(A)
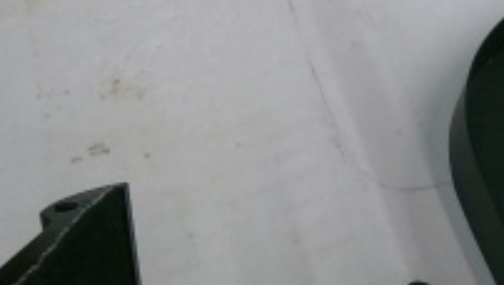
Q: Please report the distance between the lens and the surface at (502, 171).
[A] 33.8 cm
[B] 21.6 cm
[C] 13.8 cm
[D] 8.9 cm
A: [B] 21.6 cm
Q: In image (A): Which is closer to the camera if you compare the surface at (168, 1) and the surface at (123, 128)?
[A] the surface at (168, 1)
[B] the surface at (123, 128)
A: [B] the surface at (123, 128)
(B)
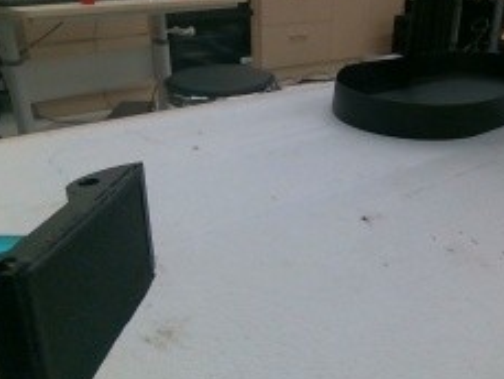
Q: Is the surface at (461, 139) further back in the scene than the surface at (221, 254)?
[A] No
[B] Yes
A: [B] Yes
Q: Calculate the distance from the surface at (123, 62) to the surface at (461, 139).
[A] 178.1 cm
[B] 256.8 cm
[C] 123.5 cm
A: [A] 178.1 cm
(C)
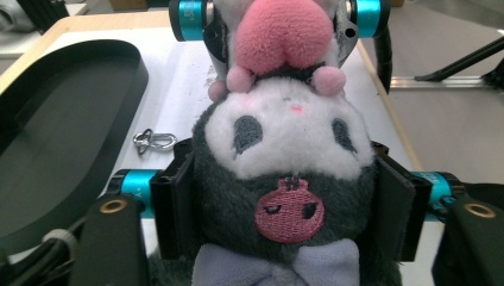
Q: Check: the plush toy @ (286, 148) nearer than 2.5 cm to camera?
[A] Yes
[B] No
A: [B] No
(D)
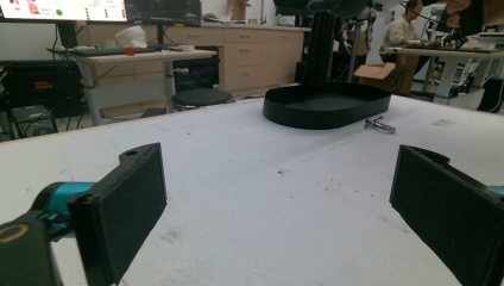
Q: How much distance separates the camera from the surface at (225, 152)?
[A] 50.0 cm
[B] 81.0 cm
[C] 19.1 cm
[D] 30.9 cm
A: [D] 30.9 cm
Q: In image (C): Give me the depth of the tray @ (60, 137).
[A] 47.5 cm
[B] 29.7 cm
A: [B] 29.7 cm
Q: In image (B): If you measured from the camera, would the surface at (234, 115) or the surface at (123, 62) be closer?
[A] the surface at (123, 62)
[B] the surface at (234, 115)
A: [B] the surface at (234, 115)
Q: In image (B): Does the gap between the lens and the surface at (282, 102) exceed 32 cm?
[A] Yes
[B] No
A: [A] Yes
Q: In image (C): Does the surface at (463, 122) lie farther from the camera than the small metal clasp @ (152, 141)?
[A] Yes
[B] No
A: [A] Yes
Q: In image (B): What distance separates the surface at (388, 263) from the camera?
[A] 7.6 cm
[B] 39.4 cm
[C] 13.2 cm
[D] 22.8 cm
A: [D] 22.8 cm
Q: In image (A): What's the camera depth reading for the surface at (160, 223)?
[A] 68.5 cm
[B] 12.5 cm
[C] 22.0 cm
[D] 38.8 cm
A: [C] 22.0 cm
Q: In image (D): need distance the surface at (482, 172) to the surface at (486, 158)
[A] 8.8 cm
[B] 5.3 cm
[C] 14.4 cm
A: [B] 5.3 cm
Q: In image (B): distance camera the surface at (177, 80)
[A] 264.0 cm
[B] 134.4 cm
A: [B] 134.4 cm
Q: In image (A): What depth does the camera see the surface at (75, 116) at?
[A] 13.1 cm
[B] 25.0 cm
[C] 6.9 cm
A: [B] 25.0 cm
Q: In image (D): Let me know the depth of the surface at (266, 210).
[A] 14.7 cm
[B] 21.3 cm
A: [B] 21.3 cm
